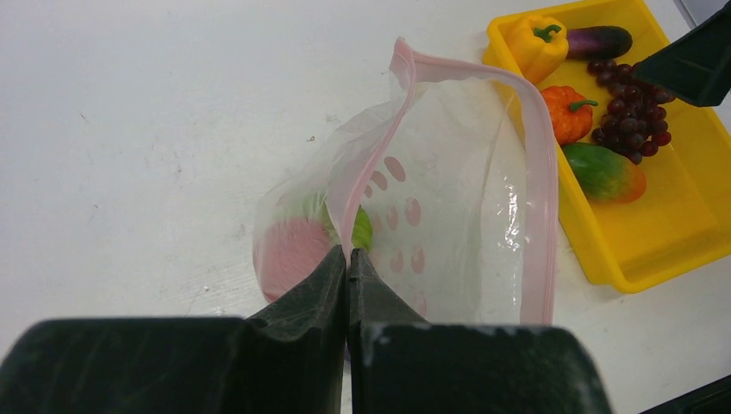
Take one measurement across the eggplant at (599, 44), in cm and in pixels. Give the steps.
Actual size ≈ 4.4 cm
Endpoints: (599, 26), (599, 59)
Size in pixels = 59 - 26 = 33 px
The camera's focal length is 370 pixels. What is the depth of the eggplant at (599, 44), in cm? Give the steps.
Depth = focal length · actual size / size in pixels = 370 · 4.4 / 33 = 49.3 cm
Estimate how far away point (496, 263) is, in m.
0.320
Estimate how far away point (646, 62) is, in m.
0.314
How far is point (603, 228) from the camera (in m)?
0.482
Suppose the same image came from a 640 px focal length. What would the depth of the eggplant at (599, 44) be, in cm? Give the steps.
Depth = focal length · actual size / size in pixels = 640 · 4.4 / 33 = 85.3 cm
